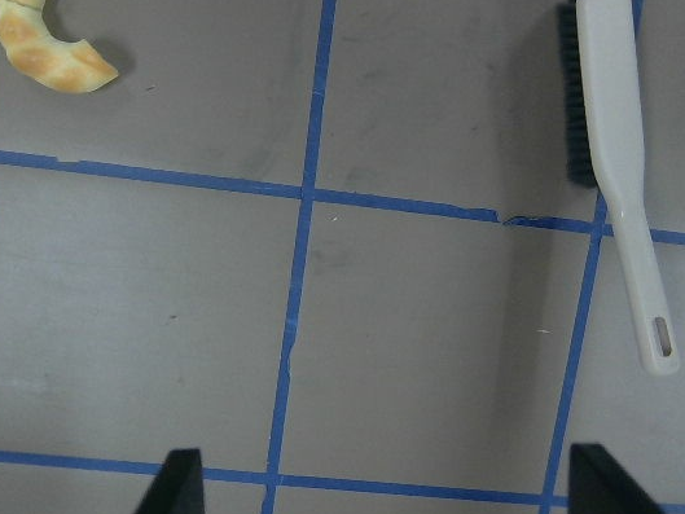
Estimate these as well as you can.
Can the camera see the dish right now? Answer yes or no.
no
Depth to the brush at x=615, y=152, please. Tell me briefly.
Roughly 16.8 in.
